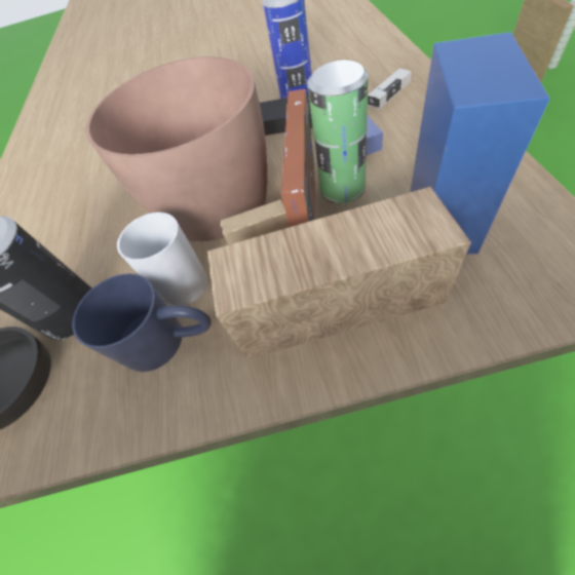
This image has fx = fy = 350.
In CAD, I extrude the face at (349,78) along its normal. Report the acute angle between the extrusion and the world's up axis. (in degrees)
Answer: 2
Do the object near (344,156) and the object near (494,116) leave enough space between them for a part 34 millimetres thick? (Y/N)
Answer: Y
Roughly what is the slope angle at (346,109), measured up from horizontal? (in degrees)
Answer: 90
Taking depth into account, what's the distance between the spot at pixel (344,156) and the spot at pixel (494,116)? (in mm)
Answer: 146
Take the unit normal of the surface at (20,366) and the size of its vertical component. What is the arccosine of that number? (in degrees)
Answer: 0
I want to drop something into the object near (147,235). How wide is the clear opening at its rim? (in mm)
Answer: 54
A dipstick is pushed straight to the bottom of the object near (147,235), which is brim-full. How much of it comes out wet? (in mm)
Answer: 73
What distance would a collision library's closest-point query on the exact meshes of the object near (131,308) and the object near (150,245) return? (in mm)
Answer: 4
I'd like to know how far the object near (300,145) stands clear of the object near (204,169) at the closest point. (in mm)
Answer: 26
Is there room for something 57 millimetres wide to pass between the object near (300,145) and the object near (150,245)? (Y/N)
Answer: Y
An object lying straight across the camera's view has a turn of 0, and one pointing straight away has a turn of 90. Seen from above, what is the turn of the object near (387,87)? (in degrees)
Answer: 47
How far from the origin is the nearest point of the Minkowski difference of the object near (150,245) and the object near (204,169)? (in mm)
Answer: 18
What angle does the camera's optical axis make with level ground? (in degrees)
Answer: 56
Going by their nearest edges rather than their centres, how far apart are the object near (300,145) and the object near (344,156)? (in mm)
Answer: 7
